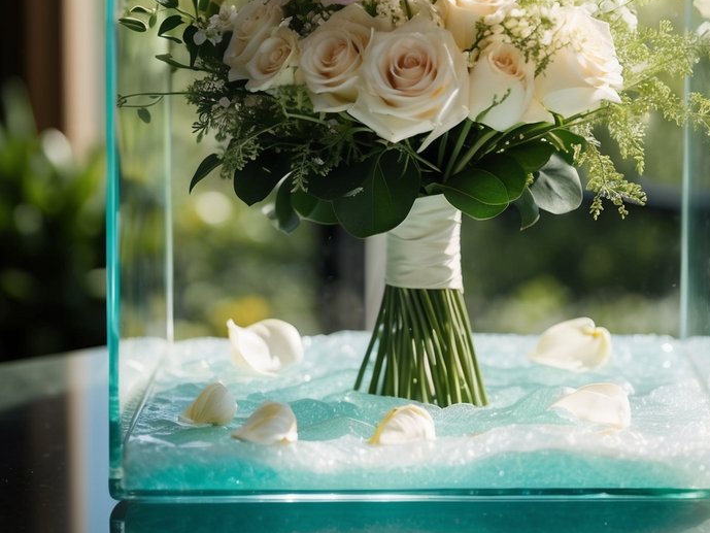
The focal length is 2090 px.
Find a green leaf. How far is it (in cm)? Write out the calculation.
Position in the image: (381, 195)
Opposite edges: (349, 233), (412, 159)
Size in the image = sqrt((412 - 349)^2 + (233 - 159)^2) = 97 px
Real size ≈ 5.6 cm
Distance = focal length * real size / size in the image = 2090 * 5.6 / 97 = 120.7 cm
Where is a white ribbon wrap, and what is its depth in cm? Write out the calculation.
Position in the image: (426, 246)
Opposite edges: (414, 286), (440, 195)
Size in the image = sqrt((440 - 414)^2 + (286 - 195)^2) = 95 px
Real size ≈ 5.7 cm
Distance = focal length * real size / size in the image = 2090 * 5.7 / 95 = 125.4 cm
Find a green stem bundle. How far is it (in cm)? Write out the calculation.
Position in the image: (424, 348)
Opposite edges: (387, 286), (457, 403)
Size in the image = sqrt((457 - 387)^2 + (403 - 286)^2) = 136 px
Real size ≈ 8.3 cm
Distance = focal length * real size / size in the image = 2090 * 8.3 / 136 = 127.6 cm
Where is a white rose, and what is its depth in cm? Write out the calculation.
Position in the image: (412, 82)
Opposite edges: (383, 137), (440, 26)
Size in the image = sqrt((440 - 383)^2 + (137 - 26)^2) = 125 px
Real size ≈ 7.0 cm
Distance = focal length * real size / size in the image = 2090 * 7.0 / 125 = 117.0 cm
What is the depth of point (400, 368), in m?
1.279
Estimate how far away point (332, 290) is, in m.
1.404
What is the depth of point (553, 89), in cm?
118.7
